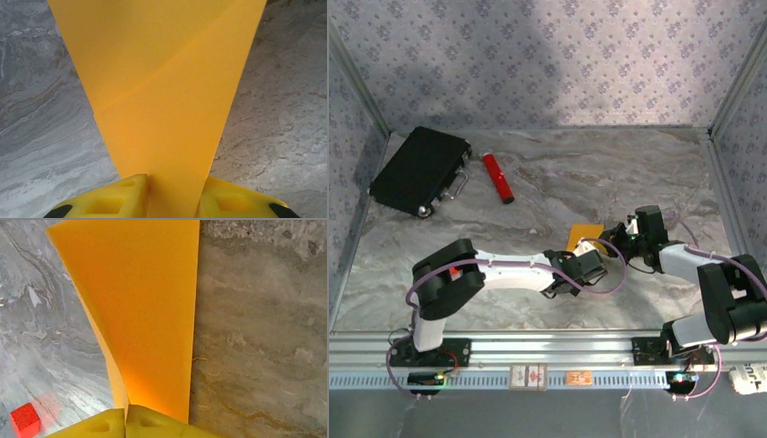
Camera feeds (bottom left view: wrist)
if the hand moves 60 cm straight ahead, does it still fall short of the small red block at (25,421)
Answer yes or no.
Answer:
no
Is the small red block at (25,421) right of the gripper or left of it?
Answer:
left
